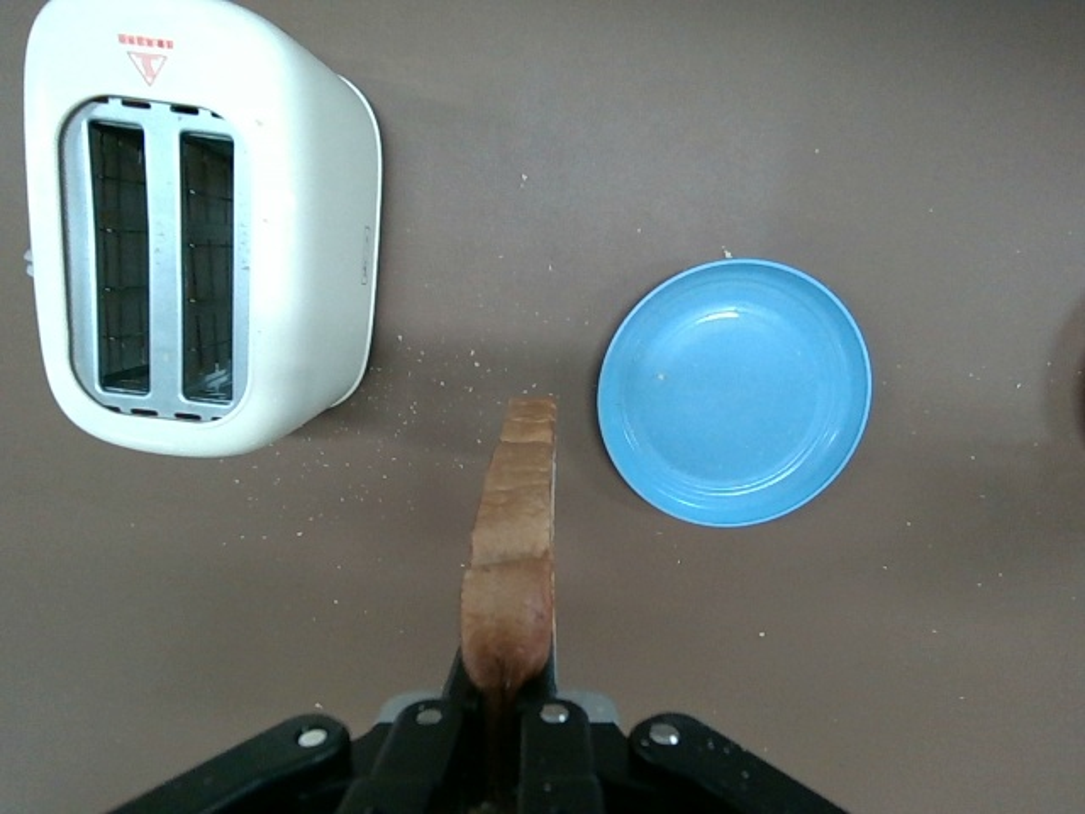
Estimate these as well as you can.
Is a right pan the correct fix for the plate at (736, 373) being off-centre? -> Yes.
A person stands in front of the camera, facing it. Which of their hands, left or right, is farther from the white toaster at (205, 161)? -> Left.
